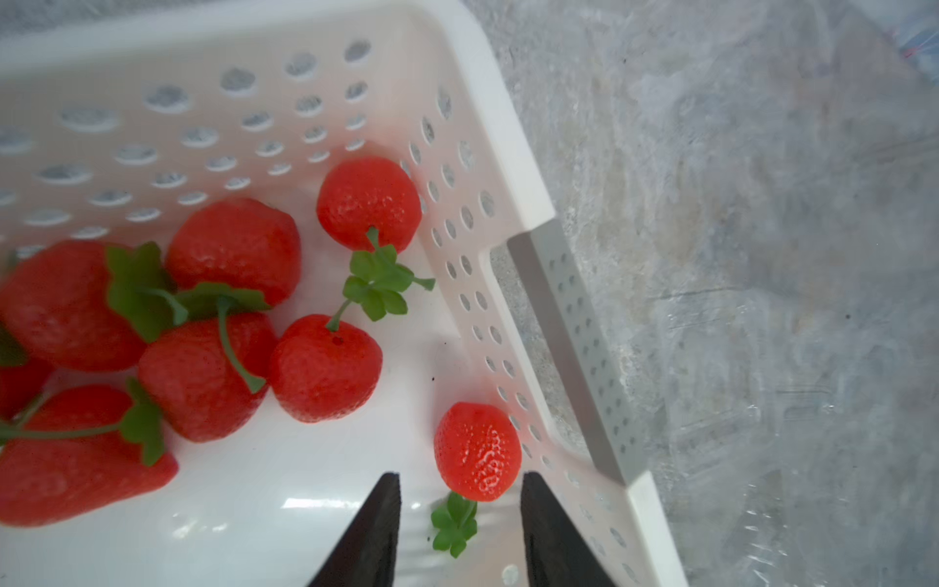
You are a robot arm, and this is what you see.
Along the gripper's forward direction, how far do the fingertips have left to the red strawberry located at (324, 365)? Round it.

3 centimeters

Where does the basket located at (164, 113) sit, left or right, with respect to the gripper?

Left

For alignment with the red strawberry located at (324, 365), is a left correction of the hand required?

Yes

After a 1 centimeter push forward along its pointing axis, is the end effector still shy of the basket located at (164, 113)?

Yes

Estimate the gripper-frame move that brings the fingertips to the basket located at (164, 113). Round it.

Left: 7 centimeters; up: 9 centimeters; forward: 2 centimeters

